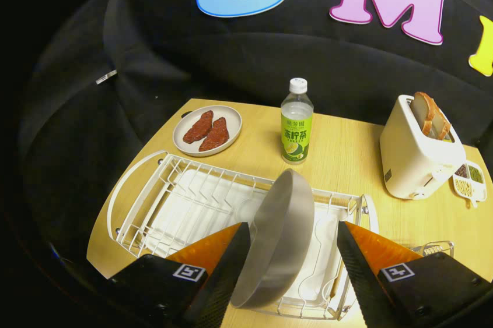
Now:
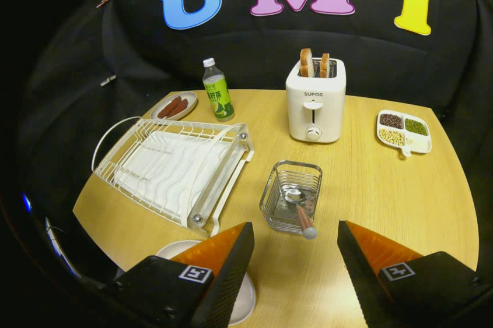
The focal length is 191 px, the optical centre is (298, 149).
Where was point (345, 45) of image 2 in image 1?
[423, 76]
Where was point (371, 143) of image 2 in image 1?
[449, 194]
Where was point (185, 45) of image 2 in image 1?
[221, 38]
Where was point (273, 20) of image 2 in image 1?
[354, 30]
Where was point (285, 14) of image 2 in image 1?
[370, 27]
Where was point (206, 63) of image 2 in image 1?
[296, 87]
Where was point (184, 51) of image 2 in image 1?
[219, 47]
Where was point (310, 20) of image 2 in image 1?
[395, 41]
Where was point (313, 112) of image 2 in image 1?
[432, 178]
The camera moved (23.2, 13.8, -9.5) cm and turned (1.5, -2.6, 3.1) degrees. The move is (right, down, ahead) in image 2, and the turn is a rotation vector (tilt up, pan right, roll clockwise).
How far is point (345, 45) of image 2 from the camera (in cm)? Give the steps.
Same point in image 1: (423, 76)
Lens distortion: too large to triangulate
Estimated depth ≈ 54.5 cm
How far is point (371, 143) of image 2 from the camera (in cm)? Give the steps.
Same point in image 1: (449, 194)
Lens distortion: too large to triangulate
Estimated depth ≈ 42.5 cm
